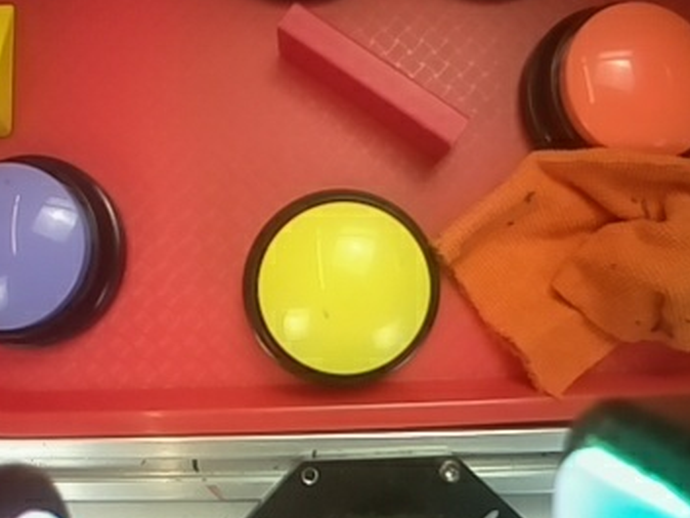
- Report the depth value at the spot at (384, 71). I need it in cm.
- Its depth is about 28.4 cm.
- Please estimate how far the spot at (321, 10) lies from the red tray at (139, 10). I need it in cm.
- Roughly 9.0 cm.
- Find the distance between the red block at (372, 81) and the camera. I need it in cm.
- Close to 28.4 cm.
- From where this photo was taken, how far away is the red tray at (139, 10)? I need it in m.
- The red tray at (139, 10) sits about 0.315 m away.
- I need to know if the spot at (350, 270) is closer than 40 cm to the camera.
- Yes
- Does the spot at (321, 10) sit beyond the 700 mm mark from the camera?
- No
